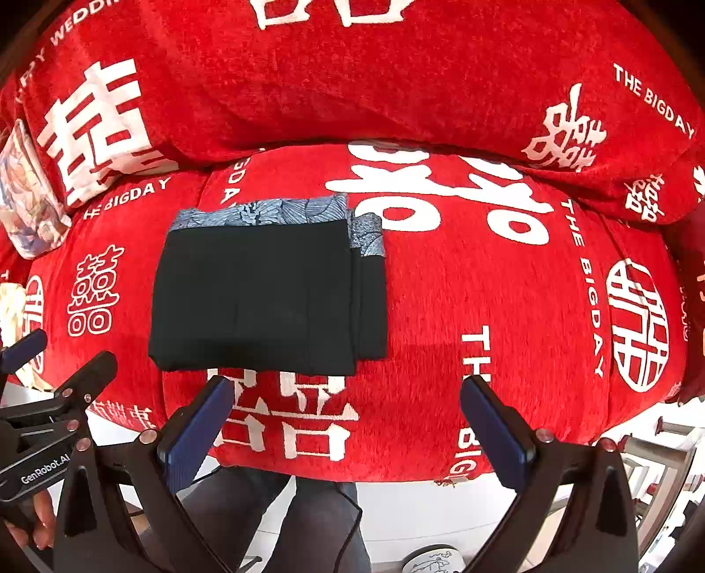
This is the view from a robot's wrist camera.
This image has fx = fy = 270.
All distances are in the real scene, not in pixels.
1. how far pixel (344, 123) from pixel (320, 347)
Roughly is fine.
Approximately 32 centimetres
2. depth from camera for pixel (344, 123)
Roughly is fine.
Approximately 34 centimetres
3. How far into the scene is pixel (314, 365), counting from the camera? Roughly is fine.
Approximately 26 centimetres
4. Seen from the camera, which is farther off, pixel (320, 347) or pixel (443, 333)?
Pixel (443, 333)
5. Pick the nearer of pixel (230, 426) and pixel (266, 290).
Pixel (266, 290)
